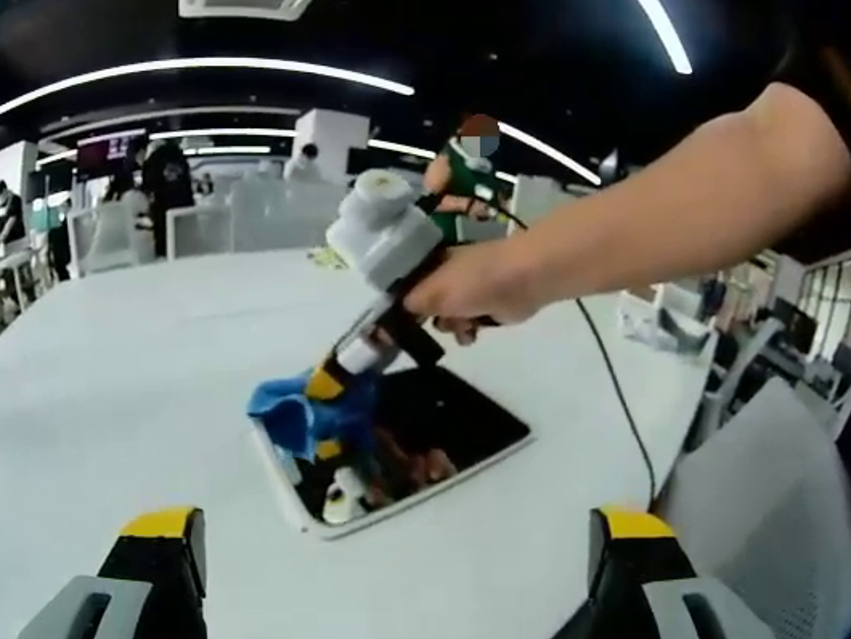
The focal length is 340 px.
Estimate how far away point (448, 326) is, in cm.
27.3
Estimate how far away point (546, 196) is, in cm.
109.2
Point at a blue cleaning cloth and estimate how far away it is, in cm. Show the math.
Position in the image: (296, 419)
Opposite edges: (247, 411), (369, 420)
Span in the image = √((369 − 247)² + (420 − 411)²) = 122 px
Actual span ≈ 11.1 cm
Depth = focal length × actual span / span in the image = 340 × 11.1 / 122 = 30.9 cm
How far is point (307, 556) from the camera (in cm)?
18.4
